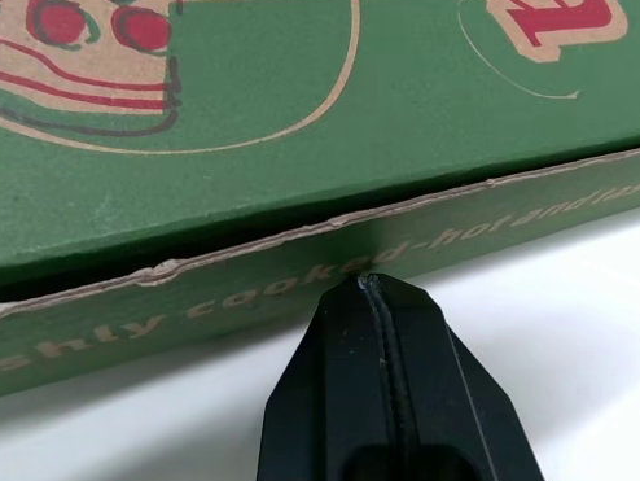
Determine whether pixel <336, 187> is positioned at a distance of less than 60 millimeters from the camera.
No

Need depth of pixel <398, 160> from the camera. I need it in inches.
I'd estimate 3.2 inches.

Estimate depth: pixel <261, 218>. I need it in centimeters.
About 7.2 centimeters from the camera.

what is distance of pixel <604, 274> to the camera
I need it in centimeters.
It's about 14.1 centimeters away.

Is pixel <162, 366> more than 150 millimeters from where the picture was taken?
No

